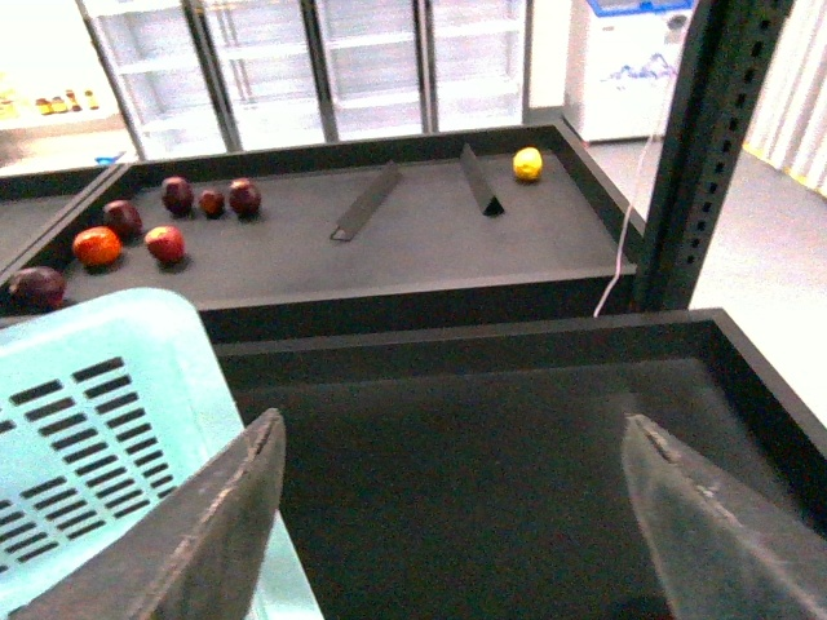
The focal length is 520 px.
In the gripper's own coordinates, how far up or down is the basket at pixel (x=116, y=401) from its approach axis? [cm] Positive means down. 11.7
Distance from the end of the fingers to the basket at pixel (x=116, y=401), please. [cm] 26.0
